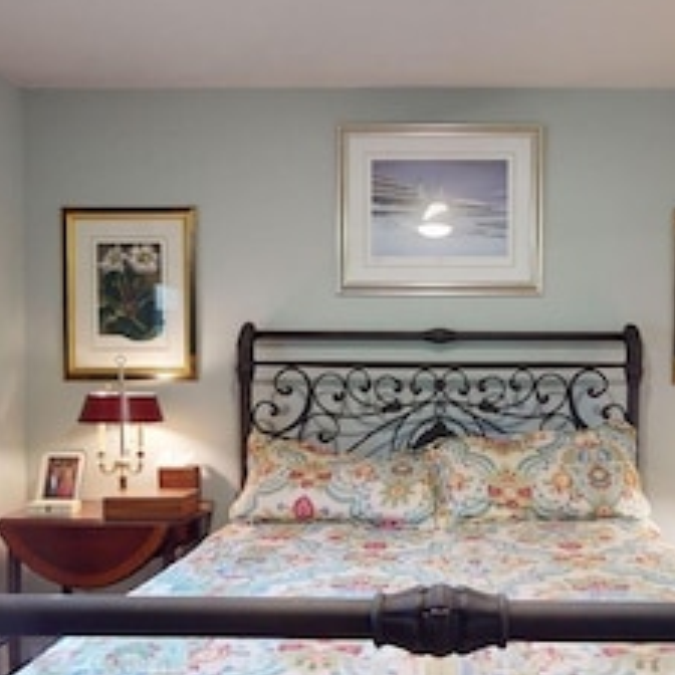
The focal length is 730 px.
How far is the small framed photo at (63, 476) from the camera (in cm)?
307.6
